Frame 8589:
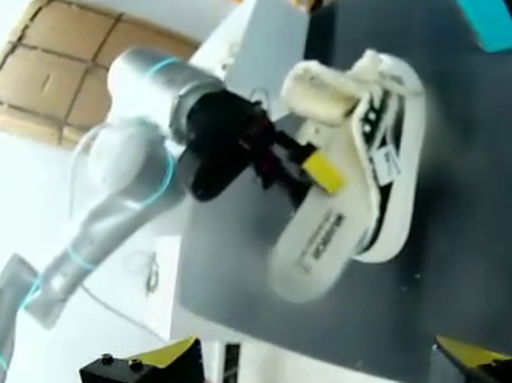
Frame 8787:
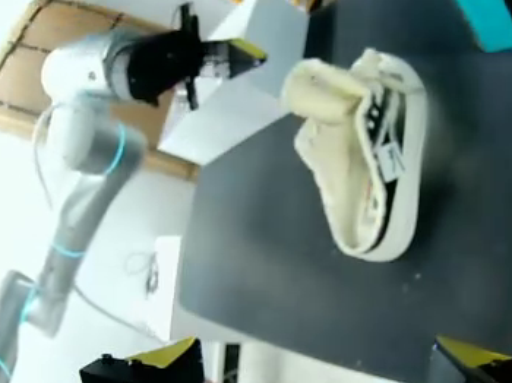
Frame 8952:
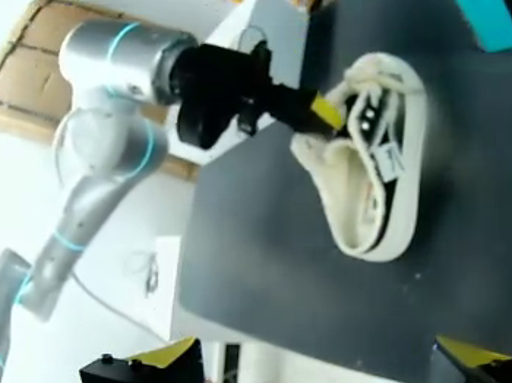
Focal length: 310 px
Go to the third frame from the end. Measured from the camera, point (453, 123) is 27.8 cm away.
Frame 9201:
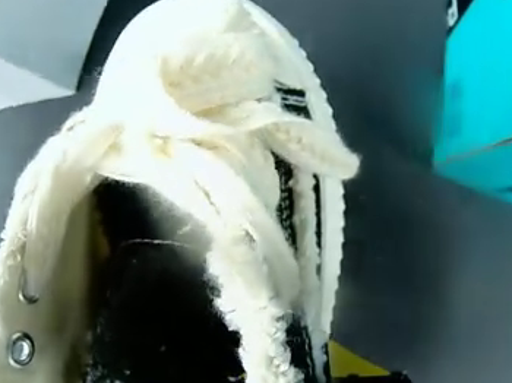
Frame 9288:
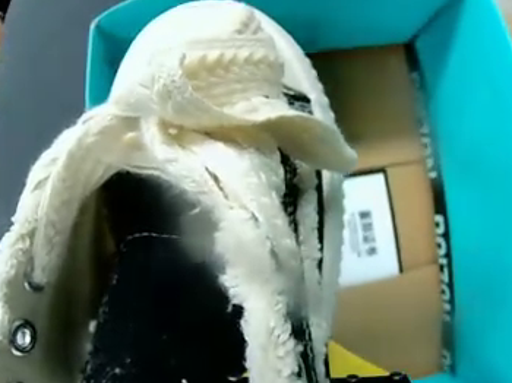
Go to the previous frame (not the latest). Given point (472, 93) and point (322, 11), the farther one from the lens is point (322, 11).
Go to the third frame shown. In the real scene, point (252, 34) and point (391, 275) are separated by 46.9 cm, point to point.
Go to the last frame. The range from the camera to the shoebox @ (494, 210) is 18.9 cm.
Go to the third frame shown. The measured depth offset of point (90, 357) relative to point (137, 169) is 84.6 cm.
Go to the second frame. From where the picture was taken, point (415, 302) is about 25.6 cm away.
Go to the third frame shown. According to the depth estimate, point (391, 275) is 29.0 cm from the camera.
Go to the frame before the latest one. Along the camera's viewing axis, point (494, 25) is 12.9 cm out.
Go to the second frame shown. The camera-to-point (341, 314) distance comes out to 32.8 cm.
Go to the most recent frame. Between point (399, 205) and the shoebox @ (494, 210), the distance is 10.9 cm.
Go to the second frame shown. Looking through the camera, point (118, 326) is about 138.2 cm away.
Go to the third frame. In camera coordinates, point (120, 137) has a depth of 36.7 cm.
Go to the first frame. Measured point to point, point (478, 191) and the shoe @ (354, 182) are 12.2 cm apart.
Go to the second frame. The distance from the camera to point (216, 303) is 58.6 cm.
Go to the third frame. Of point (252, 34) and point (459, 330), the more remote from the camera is point (252, 34).
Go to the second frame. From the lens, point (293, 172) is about 49.1 cm away.
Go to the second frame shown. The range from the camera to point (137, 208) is 152.0 cm.
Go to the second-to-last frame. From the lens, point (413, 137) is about 21.6 cm away.
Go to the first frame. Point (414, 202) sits 29.3 cm from the camera.
